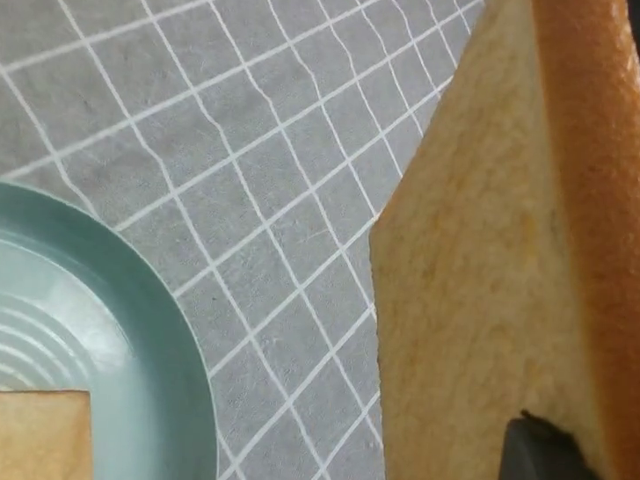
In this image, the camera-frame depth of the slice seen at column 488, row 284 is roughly 14 cm.
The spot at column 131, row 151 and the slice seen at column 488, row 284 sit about 27 cm from each other.
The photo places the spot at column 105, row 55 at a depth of 38 cm.
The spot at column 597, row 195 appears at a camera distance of 11 cm.
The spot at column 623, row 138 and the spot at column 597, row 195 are 1 cm apart.
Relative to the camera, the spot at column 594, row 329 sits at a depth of 10 cm.
